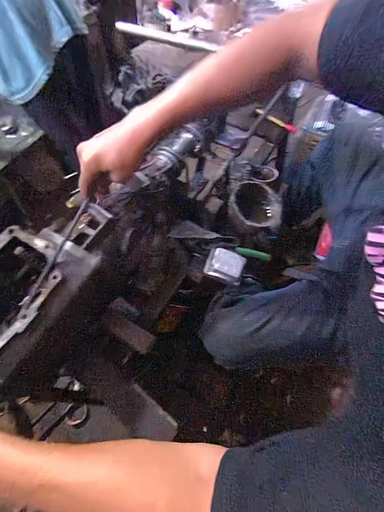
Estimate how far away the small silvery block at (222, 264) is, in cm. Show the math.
Edge pixels: (206, 259), (242, 272)
Actual size ~ 9.0 cm
Size in the image = sqrt((242 - 206)**2 + (272 - 259)**2) = 38 px
Focal length ~ 230 px
Depth = focal length * actual size / size in the image = 230 * 9.0 / 38 = 54.5 cm
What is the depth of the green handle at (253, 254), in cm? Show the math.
Edge pixels: (235, 250), (270, 257)
Actual size ~ 9.3 cm
Size in the image = sqrt((270 - 235)**2 + (257 - 250)**2) = 36 px
Depth = focal length * actual size / size in the image = 230 * 9.3 / 36 = 59.4 cm
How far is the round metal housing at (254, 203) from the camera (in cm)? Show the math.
Edge pixels: (227, 207), (281, 207)
Actual size ~ 13.7 cm
Size in the image = 281 - 227 = 54 px
Depth = focal length * actual size / size in the image = 230 * 13.7 / 54 = 58.4 cm
